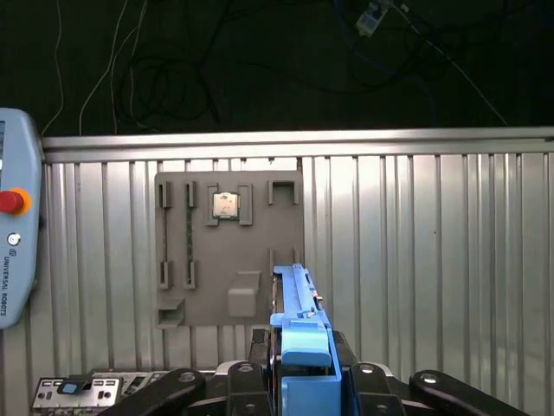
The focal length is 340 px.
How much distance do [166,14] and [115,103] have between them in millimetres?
397

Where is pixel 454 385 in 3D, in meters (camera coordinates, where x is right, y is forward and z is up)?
(0.054, 0.103, -0.052)

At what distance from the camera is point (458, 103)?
1330mm

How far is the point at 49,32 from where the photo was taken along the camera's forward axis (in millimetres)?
1319

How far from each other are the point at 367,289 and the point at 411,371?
13.7 centimetres

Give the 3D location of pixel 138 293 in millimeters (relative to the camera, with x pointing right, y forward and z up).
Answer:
(-200, 492, -116)

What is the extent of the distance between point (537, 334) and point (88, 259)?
2.178ft

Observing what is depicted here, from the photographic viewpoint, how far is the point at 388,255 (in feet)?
1.62

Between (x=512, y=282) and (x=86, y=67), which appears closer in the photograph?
(x=512, y=282)

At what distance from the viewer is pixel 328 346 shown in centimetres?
12.8

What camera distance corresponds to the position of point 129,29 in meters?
1.31

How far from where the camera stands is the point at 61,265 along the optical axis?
0.49m

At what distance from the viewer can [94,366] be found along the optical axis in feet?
1.62

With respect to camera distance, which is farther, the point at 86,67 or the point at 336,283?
the point at 86,67

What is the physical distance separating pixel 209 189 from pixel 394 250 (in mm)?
277

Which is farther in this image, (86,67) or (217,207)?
(86,67)

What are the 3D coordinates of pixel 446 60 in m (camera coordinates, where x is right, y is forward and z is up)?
(0.659, 1.321, 0.594)

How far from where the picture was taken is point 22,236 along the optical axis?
45.2 centimetres

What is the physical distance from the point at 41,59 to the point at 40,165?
1.18m

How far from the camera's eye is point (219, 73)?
1316 millimetres

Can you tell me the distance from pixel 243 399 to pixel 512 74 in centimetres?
165.5
